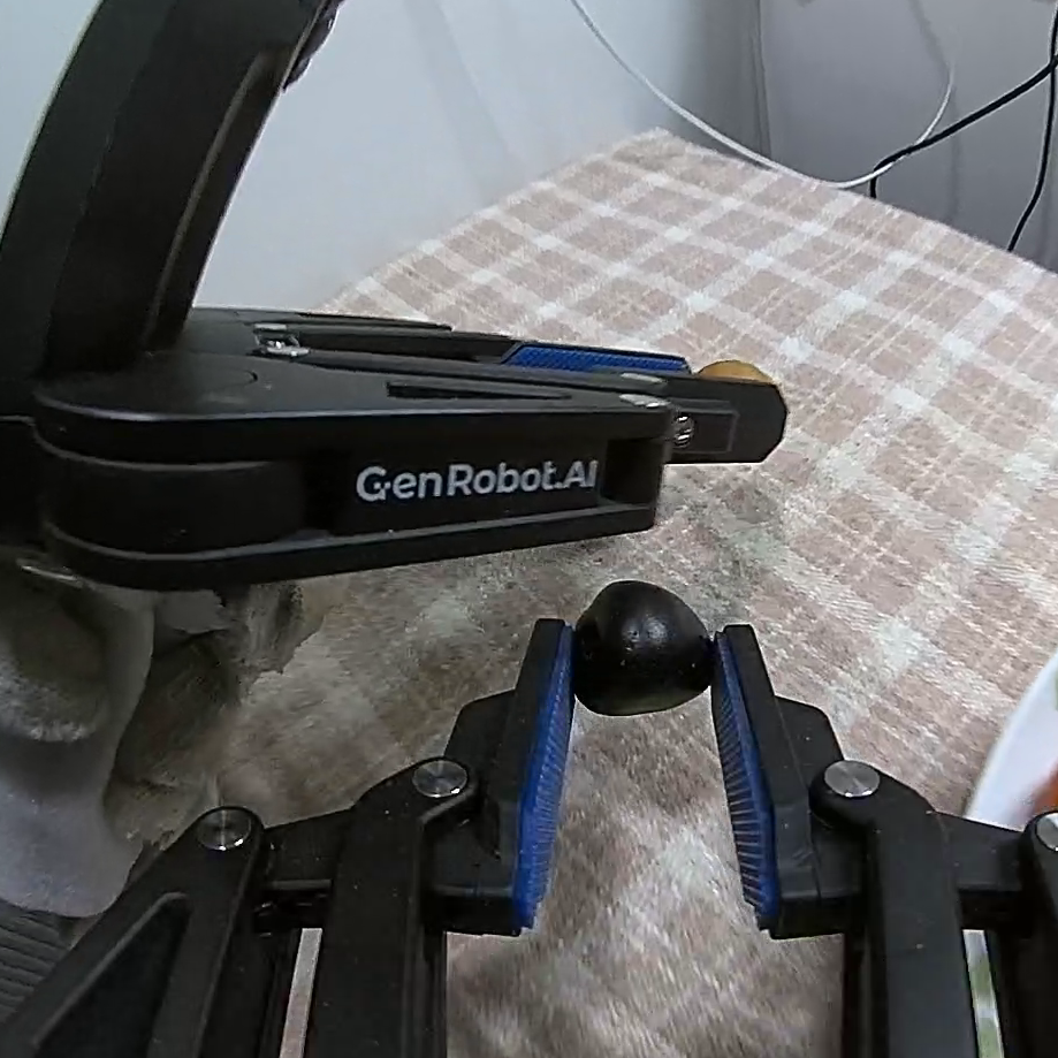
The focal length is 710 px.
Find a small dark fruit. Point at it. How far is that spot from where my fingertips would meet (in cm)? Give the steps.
Where the fingertips would meet: at (640, 661), depth ~ 12.9 cm
Small dark fruit: at (642, 648), depth ~ 11.5 cm
Ahead = object depth - fingertip depth = 11.5 - 12.9 = -1.4 cm
Right of the fingertips ~ 0.0 cm
Down from the fingertips ~ -0.6 cm
Straight-line distance = sqrt(ahead**2 + right**2 + down**2) = sqrt((-1.4)**2 + 0.0**2 + (-0.6)**2) = 1.5 cm
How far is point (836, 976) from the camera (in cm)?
11.8
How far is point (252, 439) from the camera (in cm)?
6.5
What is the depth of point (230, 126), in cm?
6.8
